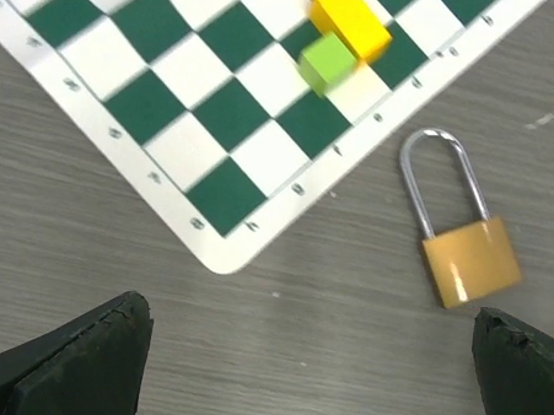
Prompt: Give the horizontal direction the brass padlock located at (472, 260) has to move in to be centred in the image.
Response: left

Prompt: is the brass padlock located at (472, 260) narrow enough for a gripper opening of 8.6 centimeters? Answer yes or no.
Response: yes

